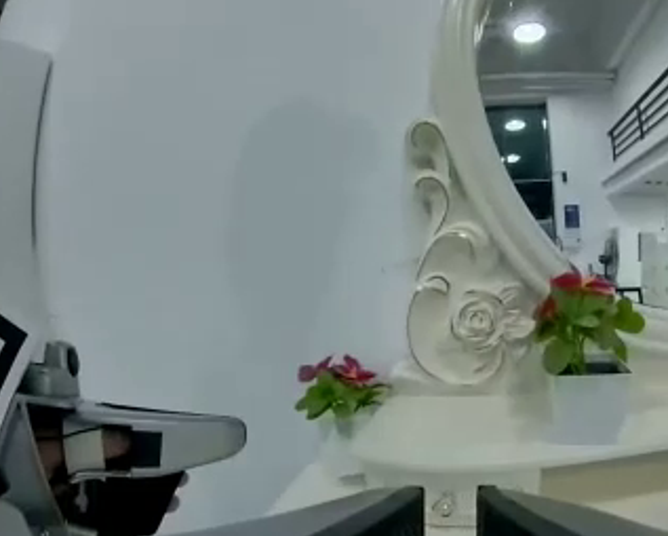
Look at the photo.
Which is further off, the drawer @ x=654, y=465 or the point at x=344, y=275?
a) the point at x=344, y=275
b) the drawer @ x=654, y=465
a

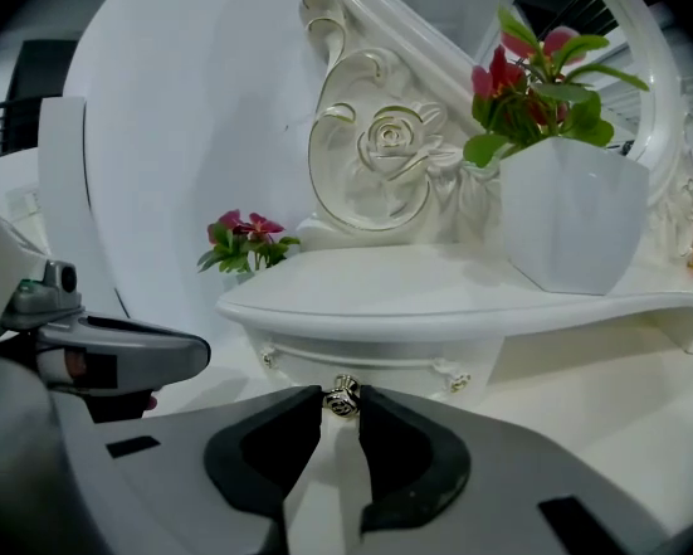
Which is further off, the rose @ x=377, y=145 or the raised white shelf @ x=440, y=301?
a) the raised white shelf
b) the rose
b

